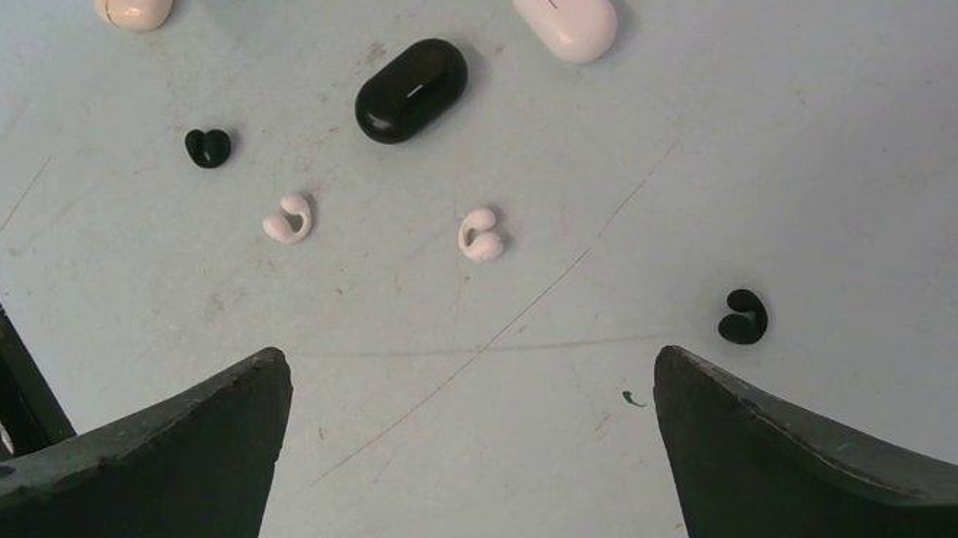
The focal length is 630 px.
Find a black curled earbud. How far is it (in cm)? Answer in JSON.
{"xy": [743, 316], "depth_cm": 30.1}
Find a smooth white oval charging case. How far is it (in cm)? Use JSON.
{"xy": [563, 6], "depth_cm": 32.3}
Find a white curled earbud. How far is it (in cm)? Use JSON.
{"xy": [482, 235], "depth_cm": 32.0}
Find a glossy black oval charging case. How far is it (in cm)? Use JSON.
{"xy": [411, 88], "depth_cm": 32.6}
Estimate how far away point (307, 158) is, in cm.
35.4
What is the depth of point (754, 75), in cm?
32.7
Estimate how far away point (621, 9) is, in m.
0.34
